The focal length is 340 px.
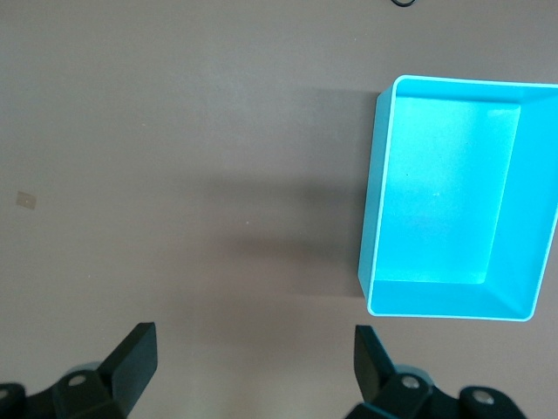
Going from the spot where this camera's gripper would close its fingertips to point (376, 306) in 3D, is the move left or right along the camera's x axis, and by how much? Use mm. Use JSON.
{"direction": "right", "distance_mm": 149}

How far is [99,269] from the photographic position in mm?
560

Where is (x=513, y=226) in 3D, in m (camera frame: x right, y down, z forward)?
(0.355, 0.024, 0.509)

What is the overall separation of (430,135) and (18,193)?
2.144 ft

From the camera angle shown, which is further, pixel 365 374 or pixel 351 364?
pixel 351 364

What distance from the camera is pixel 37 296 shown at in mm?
570

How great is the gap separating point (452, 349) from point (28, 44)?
2.755 feet

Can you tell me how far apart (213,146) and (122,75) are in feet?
0.546

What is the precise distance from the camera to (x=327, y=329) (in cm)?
58.9

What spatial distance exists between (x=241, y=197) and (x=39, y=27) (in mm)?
376

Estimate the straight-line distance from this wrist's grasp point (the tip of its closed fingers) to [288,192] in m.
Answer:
0.383

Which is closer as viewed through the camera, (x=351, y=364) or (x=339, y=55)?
(x=339, y=55)

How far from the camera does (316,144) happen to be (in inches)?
20.49

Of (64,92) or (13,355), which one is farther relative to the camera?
(13,355)

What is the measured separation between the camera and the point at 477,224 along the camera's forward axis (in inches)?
21.64

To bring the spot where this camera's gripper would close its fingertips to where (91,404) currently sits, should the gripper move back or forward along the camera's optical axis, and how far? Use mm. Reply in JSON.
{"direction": "back", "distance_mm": 69}

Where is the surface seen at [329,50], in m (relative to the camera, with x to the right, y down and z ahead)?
(0.070, -0.235, 0.491)

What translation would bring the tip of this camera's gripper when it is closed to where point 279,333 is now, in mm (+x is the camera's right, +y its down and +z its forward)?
(8, 155, 426)

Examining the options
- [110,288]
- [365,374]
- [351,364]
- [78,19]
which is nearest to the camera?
[365,374]

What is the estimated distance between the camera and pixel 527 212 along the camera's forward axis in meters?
0.483

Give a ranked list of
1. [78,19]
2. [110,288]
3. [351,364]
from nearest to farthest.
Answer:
[78,19] < [110,288] < [351,364]

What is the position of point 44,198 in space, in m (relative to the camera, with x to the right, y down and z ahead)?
(-0.379, -0.020, 0.534)

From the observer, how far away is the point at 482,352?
0.602m

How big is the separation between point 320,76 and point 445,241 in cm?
33.4

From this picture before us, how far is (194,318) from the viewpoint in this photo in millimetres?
582

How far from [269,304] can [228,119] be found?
312 millimetres

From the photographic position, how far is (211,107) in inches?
19.96
